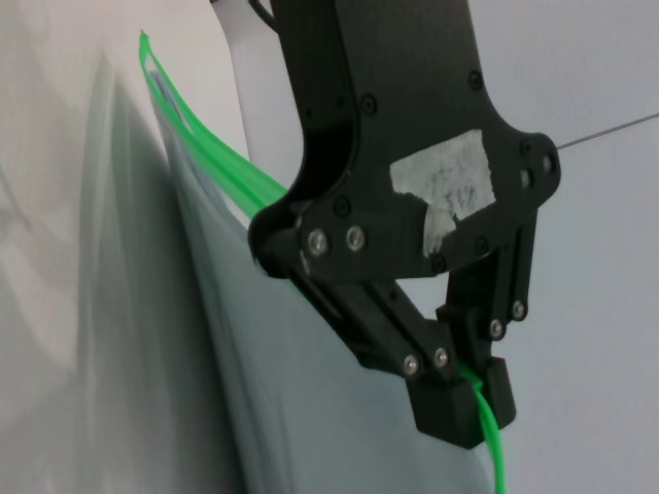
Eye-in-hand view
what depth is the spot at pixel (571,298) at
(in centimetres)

I'd estimate 46 centimetres.

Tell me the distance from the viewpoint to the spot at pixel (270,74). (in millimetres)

Approximately 654 millimetres.

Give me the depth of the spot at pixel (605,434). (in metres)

The spot at pixel (605,434) sits about 0.41 metres away.

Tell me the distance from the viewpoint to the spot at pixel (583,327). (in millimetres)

445 millimetres or so.

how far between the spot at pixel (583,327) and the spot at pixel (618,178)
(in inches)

About 5 inches, straight-line.

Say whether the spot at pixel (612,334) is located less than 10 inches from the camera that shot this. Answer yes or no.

no

